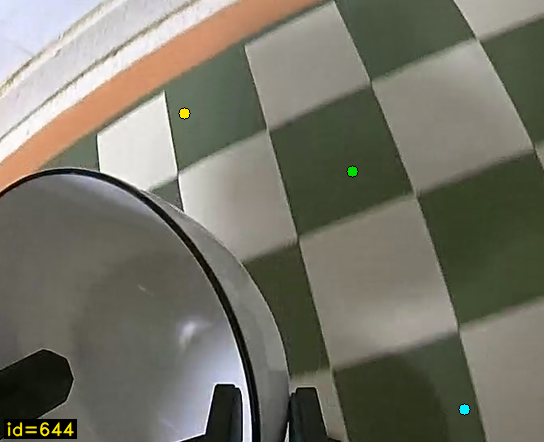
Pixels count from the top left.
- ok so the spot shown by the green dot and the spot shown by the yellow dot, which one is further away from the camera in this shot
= spot shown by the yellow dot
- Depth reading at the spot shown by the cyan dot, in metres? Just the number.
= 0.236
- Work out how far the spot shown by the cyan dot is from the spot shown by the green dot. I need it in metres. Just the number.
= 0.150
